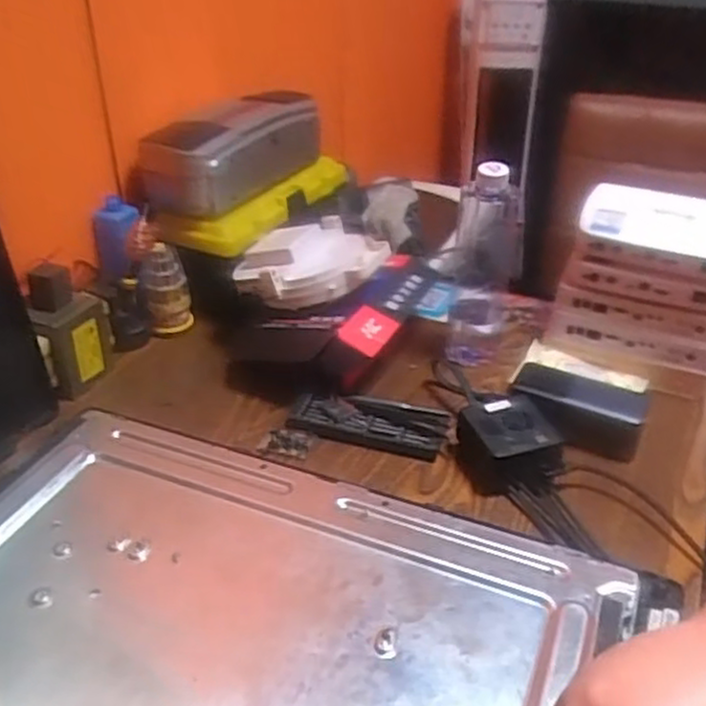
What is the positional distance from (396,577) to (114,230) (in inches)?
17.74

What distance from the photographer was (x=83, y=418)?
71.0cm

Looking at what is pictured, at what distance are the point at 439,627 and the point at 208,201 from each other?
49.4 centimetres

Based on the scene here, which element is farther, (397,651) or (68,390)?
(68,390)

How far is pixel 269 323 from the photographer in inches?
30.69

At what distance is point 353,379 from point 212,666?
328mm

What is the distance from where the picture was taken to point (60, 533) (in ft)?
1.95

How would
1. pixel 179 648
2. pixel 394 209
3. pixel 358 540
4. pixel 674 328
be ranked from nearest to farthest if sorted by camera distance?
pixel 179 648
pixel 358 540
pixel 674 328
pixel 394 209

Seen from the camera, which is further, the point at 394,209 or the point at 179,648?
the point at 394,209

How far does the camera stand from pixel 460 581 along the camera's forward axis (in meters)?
0.57

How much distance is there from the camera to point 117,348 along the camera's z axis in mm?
801

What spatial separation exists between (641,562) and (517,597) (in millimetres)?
138

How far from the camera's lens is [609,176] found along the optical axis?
1381 mm

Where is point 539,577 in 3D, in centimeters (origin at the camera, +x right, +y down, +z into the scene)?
(14.0, 16.9, 56.9)

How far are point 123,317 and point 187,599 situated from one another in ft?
1.15

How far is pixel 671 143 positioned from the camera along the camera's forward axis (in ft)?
4.29

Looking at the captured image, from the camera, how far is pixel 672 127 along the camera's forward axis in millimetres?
1285

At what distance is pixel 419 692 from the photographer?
19.66 inches

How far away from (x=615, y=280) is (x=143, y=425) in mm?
488

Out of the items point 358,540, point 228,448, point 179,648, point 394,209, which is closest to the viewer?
point 179,648

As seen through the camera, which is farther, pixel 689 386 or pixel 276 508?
pixel 689 386

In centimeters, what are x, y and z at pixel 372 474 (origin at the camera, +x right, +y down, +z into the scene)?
(1.8, 11.1, 69.1)

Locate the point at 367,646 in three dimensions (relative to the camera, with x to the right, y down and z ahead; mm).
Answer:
(10, 203, 522)
